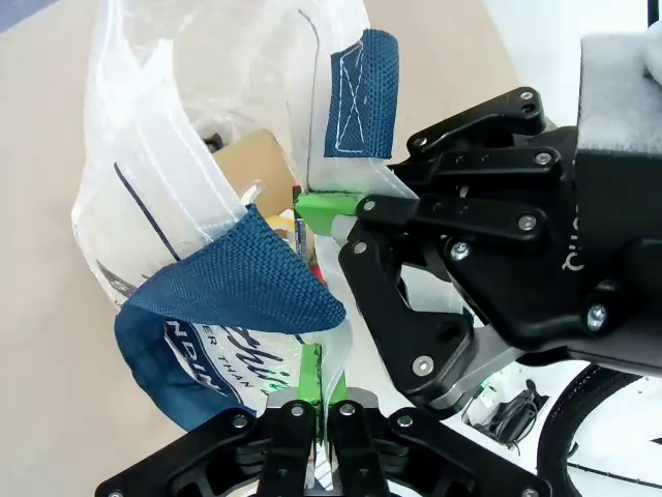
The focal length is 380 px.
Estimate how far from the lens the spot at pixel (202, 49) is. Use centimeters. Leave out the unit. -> 32.4
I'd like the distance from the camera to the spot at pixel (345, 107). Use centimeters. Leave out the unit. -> 13.0
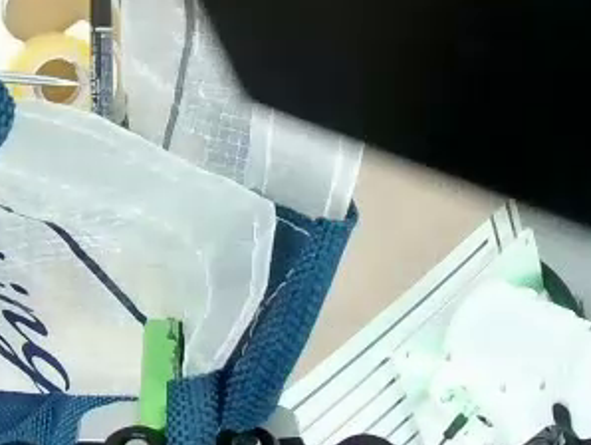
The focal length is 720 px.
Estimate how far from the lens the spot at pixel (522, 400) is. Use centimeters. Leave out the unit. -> 69.3
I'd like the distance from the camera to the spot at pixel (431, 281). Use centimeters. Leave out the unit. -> 75.3
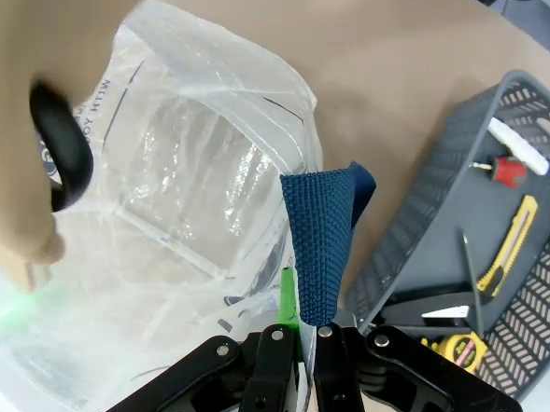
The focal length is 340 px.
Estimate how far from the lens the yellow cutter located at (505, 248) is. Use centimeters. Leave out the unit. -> 34.1
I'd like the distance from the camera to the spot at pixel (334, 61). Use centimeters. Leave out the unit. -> 33.9
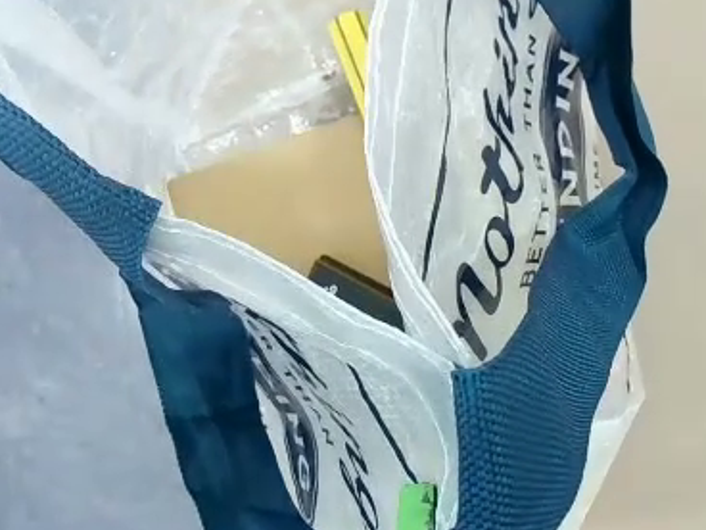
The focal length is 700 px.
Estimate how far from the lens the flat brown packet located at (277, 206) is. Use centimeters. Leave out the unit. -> 38.4
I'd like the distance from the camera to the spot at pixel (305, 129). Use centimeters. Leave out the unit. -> 38.2
